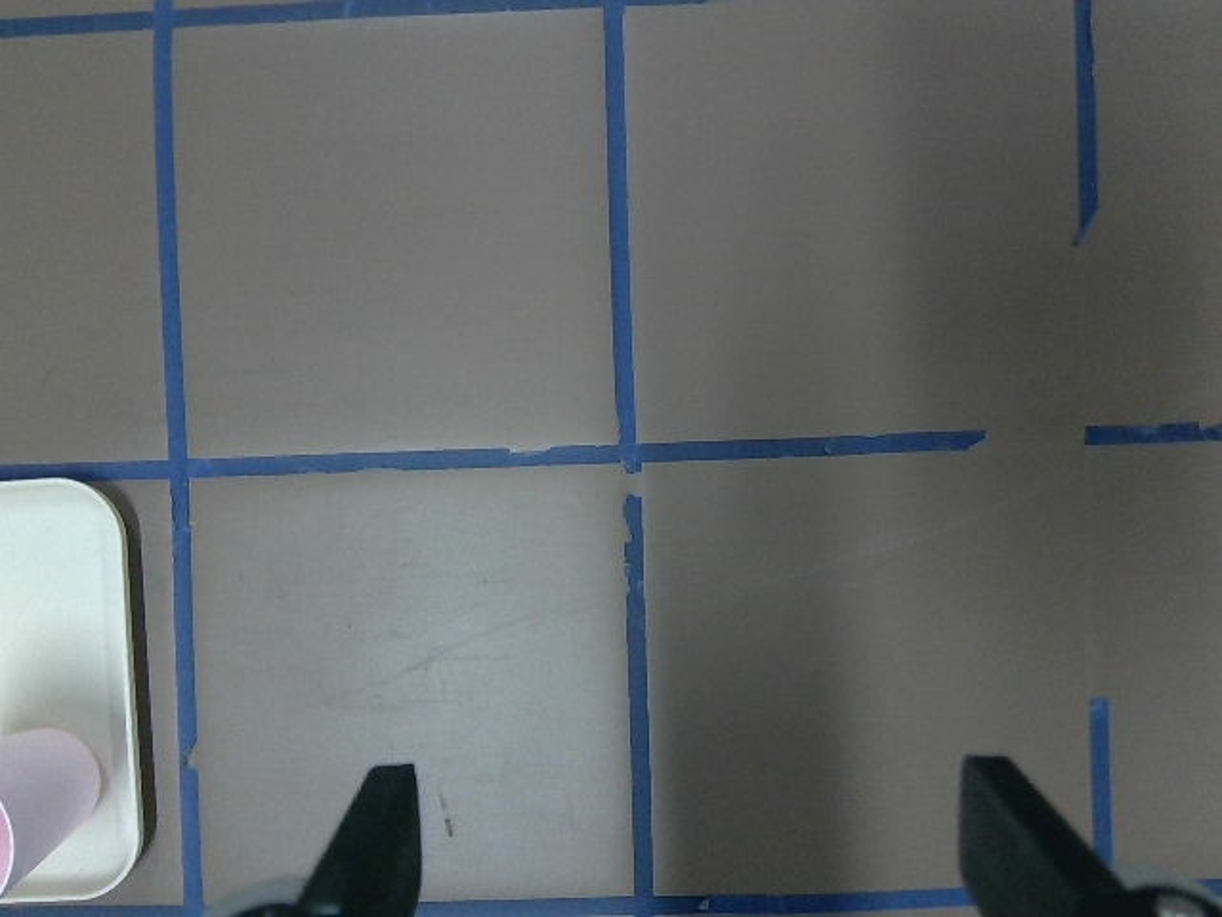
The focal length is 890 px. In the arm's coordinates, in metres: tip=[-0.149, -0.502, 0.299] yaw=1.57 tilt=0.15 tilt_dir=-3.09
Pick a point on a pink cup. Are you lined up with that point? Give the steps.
Pink cup: pixel (48, 768)
Where the gripper would land: (651, 590)
Gap right in the picture ≈ -0.301 m
Gap up in the picture ≈ -0.077 m
Picture right, in the arm's axes = (cos(yaw), sin(yaw)) = (cos(1.57), sin(1.57)) = (0.001, 1.000)
Picture up, in the arm's axes = (-sin(yaw), cos(yaw)) = (-1.000, 0.001)
Move = gap right * picture right + gap up * picture up = -0.301 * (0.001, 1.000) + (-0.077) * (-1.000, 0.001) = (0.077, -0.301) m
New position = tip + move = (-0.149, -0.502) + (0.077, -0.301) = (-0.072, -0.803) m
Distance to move = sqrt(0.077^2 + (-0.301)^2) = 0.311 m
Lined up (within 0.02 m)? 0.311 >= 0.02, so no
